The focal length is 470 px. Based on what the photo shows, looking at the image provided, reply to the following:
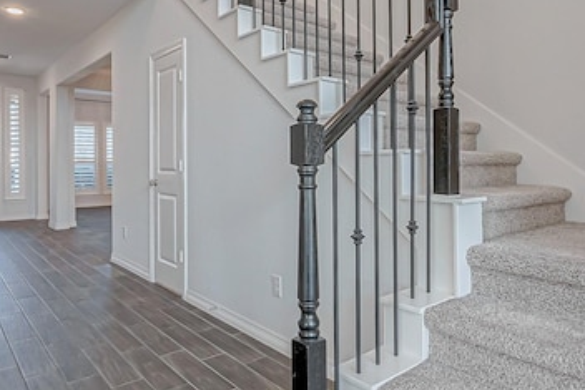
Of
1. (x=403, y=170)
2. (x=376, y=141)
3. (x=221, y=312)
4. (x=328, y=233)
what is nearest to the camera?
(x=376, y=141)

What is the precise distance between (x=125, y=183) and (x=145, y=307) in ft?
5.07

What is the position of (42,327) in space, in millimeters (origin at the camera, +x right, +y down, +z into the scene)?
(-1630, 844, 3072)

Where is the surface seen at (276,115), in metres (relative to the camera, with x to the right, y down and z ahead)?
(-0.10, -0.48, 2.72)

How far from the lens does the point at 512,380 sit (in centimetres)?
153

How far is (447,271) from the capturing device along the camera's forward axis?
1.83 m

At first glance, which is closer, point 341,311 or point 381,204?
point 381,204

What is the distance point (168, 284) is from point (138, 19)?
2.43m

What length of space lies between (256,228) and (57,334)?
1411mm

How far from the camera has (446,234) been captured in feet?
5.98

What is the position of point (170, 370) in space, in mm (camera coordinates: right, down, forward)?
(-644, 895, 2528)

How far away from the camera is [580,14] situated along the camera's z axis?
8.08ft

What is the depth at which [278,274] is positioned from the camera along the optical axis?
282 cm

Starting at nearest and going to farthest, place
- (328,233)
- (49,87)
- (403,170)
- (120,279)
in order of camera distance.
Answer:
(403,170) < (328,233) < (120,279) < (49,87)

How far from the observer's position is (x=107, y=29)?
15.9 feet

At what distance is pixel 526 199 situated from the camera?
2131 mm

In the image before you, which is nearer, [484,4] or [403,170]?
[403,170]

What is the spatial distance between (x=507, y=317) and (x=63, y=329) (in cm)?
263

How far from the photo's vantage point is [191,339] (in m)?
2.93

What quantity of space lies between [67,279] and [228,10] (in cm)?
282

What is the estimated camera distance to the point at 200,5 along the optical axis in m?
3.24

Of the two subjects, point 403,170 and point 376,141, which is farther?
point 403,170

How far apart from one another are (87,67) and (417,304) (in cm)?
517
